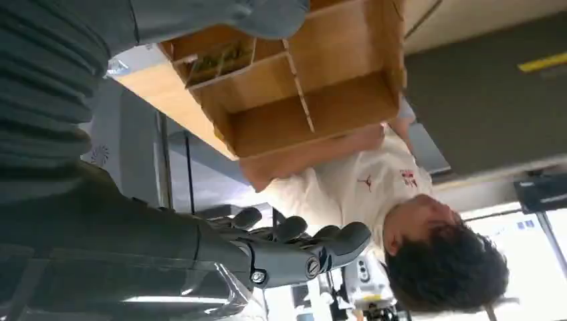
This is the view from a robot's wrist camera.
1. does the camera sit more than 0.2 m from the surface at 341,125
yes
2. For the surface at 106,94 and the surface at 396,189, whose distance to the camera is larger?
Probably the surface at 106,94.
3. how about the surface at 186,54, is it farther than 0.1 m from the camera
yes
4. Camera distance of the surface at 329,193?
Close to 0.739 m.
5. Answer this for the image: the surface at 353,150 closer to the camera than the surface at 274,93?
no
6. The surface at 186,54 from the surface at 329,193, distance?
Looks like 0.560 m.
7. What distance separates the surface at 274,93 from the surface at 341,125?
Roughly 0.088 m.
